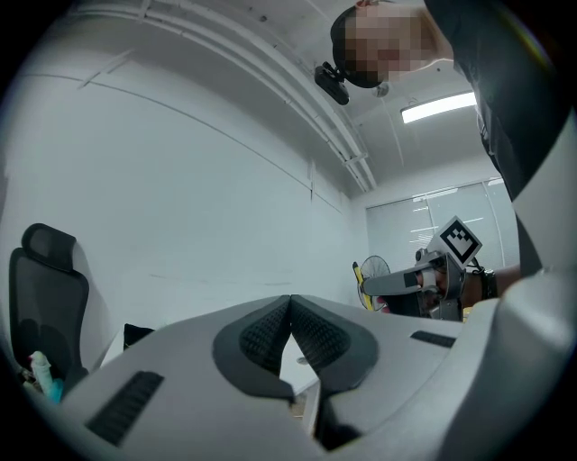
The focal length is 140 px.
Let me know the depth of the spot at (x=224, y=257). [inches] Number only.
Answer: 31.4
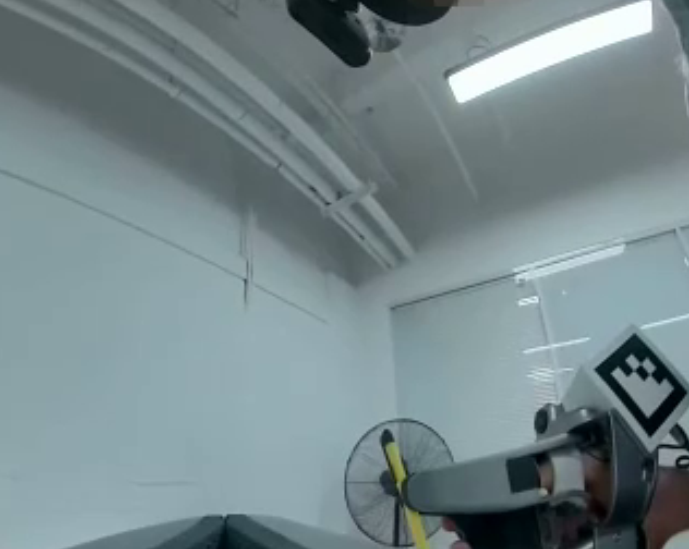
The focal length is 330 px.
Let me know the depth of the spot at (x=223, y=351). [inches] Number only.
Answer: 58.6
